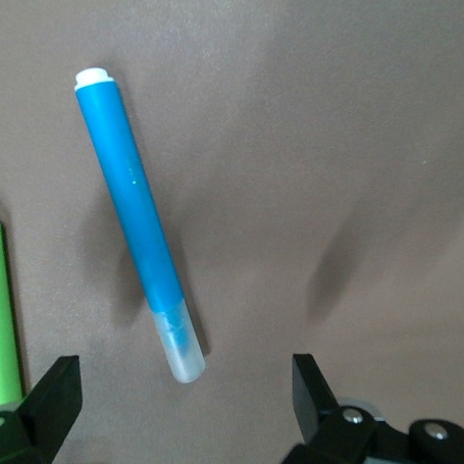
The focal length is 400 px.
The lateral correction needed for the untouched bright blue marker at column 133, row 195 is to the left.
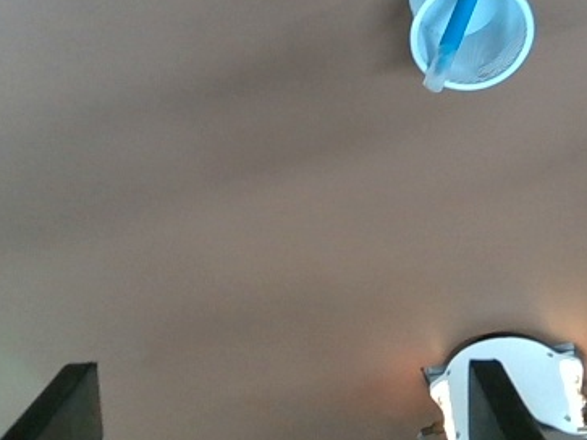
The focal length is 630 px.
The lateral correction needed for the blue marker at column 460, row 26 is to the right.
